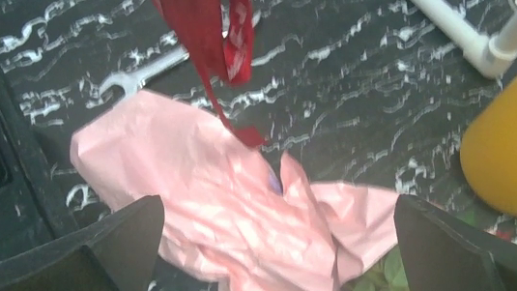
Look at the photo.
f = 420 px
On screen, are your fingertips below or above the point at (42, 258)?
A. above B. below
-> A. above
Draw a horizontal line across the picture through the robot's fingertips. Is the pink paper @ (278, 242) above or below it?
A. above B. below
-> B. below
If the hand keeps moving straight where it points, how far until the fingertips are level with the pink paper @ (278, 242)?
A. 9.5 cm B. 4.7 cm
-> A. 9.5 cm
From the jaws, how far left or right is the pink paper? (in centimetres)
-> right by 0.4 cm
